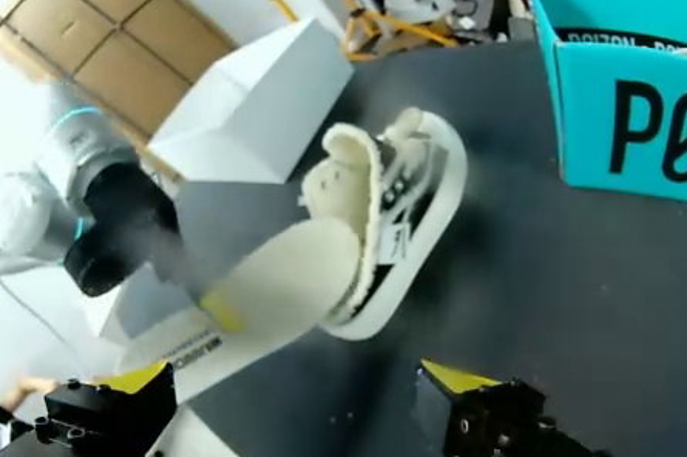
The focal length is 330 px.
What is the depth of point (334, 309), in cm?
27.8
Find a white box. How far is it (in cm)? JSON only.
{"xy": [243, 127], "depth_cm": 44.0}
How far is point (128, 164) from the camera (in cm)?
28.1
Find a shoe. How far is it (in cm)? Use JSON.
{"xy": [394, 187], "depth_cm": 25.6}
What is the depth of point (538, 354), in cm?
19.5
